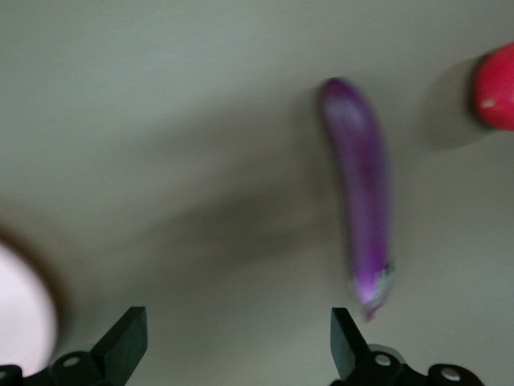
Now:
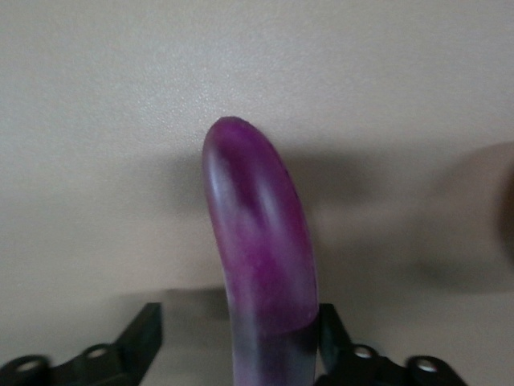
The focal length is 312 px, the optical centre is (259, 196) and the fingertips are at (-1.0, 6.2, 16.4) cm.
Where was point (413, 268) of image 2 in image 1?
[420, 132]
